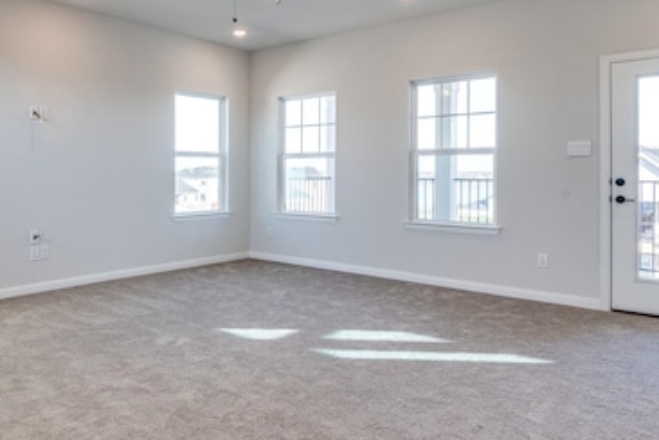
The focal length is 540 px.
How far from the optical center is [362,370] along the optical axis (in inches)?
128

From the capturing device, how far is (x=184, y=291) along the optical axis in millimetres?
4968

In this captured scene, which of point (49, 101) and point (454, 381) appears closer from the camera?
point (454, 381)

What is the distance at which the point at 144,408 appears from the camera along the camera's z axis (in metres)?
2.55

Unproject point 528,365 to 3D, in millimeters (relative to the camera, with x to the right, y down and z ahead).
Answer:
(1131, 839, 3507)

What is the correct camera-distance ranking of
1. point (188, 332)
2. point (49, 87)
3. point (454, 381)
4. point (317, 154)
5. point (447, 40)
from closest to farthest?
point (454, 381)
point (188, 332)
point (49, 87)
point (447, 40)
point (317, 154)

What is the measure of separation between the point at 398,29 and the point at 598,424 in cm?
420

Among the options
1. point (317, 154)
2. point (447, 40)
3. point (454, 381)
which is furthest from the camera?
point (317, 154)

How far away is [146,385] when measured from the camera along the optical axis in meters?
2.83

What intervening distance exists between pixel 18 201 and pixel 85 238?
79 cm

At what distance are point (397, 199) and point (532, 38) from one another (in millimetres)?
1958

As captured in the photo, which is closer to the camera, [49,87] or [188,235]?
[49,87]

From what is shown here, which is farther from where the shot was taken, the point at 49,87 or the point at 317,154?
the point at 317,154

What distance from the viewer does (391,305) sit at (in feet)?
15.7

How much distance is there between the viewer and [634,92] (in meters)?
4.75

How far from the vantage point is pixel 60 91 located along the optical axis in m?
4.71

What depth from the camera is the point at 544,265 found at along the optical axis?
5212mm

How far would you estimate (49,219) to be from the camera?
4.74 m

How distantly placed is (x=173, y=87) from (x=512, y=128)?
11.6ft

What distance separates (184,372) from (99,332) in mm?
992

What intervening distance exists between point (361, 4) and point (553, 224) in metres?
2.63

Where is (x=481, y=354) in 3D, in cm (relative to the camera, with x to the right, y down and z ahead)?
(91, 82, 365)

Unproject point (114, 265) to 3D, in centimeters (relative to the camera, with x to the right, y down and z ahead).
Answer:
(-226, 48, 536)
